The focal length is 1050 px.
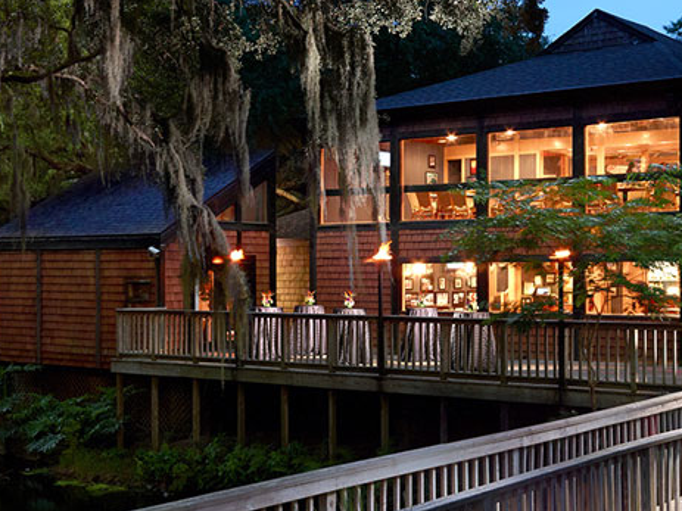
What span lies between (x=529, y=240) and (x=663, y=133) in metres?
7.62

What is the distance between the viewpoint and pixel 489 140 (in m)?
21.4

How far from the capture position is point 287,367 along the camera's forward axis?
17376 mm

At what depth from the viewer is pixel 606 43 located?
23.2m

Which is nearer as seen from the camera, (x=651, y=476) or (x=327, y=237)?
(x=651, y=476)

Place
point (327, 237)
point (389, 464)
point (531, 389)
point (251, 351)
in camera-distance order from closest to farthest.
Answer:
point (389, 464) → point (531, 389) → point (251, 351) → point (327, 237)

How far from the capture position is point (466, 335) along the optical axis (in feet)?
50.2

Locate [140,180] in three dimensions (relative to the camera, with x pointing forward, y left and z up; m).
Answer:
(24.07, 4.29, 1.62)

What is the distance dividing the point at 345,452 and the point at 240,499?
12.3 meters

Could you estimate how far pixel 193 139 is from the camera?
48.2 feet

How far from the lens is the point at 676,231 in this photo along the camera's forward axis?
13579 mm

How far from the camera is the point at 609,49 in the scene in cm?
2206

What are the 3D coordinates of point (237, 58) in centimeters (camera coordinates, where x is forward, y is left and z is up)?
(1632, 149, 294)

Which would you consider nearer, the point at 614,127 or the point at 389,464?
the point at 389,464

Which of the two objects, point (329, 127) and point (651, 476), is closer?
point (651, 476)

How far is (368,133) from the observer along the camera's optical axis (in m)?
15.3

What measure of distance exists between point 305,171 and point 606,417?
17928mm

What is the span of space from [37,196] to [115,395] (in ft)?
30.3

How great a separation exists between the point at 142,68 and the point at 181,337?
8.54 m

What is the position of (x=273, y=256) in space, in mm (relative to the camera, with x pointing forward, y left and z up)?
(23610, 1430, -47)

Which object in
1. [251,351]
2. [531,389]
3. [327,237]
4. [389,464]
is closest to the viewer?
[389,464]

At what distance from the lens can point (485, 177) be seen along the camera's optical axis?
1945 centimetres

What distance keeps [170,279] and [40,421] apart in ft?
12.2
